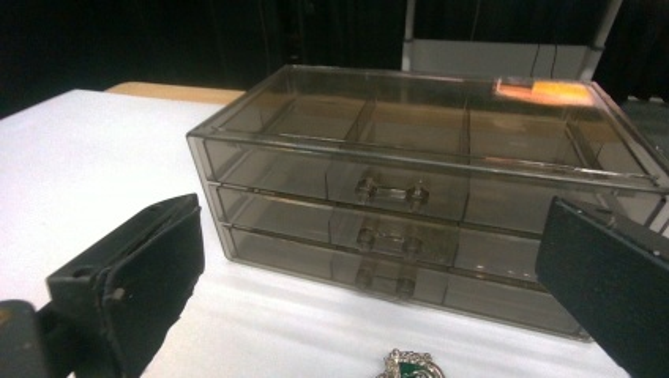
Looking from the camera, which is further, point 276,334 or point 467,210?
point 276,334

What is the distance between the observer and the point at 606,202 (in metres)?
0.155

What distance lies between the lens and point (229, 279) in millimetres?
241

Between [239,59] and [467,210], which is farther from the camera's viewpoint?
[239,59]

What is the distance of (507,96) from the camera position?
0.828ft

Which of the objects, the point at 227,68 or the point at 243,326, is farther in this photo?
the point at 227,68

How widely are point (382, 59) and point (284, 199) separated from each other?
1.711m

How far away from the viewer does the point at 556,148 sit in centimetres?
24.6

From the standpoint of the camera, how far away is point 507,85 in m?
0.252

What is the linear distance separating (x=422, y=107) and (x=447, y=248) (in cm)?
12.7

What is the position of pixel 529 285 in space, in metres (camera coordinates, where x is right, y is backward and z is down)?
(0.108, -0.188, 0.054)

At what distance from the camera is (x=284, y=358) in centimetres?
19.4

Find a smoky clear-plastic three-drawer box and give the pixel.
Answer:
(418, 196)

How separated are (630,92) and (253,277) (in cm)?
197.9

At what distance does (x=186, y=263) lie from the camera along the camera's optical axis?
0.078 meters

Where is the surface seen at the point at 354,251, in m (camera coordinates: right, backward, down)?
(0.013, -0.214, 0.039)

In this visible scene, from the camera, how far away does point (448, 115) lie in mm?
268

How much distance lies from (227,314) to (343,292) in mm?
75
